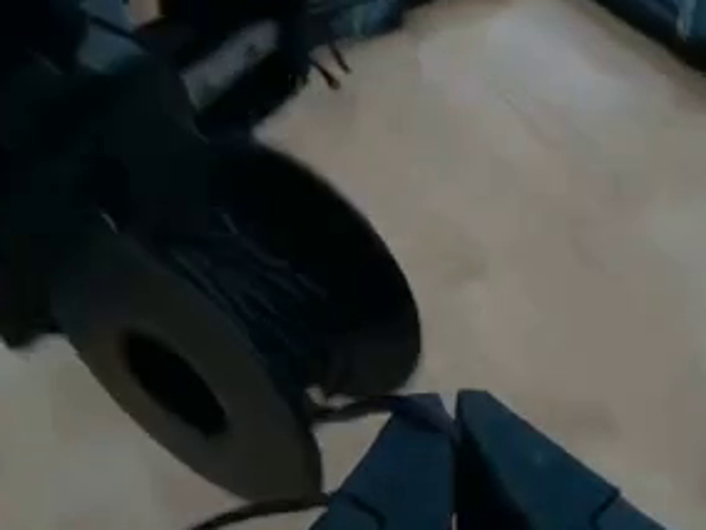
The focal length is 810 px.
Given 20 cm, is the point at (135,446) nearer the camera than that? no
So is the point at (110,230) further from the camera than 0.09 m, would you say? yes
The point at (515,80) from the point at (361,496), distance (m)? 0.433 m
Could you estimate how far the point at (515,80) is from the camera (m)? 0.475 m
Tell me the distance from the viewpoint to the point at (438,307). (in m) 0.360 m
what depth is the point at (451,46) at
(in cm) 51.5 cm
